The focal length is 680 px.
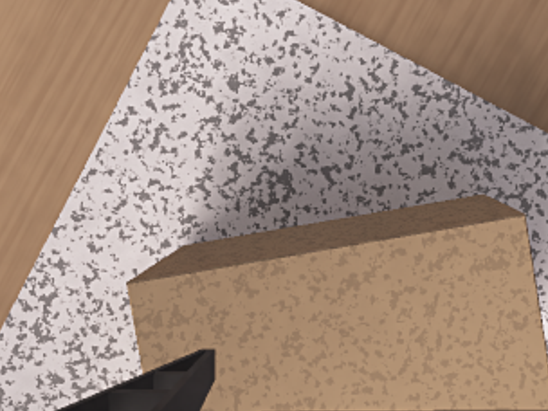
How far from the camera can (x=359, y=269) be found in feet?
0.946

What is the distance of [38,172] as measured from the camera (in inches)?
15.91

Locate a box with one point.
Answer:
[357, 314]

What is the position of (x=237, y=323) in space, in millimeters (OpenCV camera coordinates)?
(-15, 50, 297)

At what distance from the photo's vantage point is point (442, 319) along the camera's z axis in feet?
0.939

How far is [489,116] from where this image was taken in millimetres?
367

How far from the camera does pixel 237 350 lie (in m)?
0.298

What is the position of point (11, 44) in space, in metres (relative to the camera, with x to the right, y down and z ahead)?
(-0.144, -0.090, 0.398)

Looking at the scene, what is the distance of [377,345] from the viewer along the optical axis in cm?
29.1

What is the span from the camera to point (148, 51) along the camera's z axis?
0.387m

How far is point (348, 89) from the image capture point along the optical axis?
0.376 m
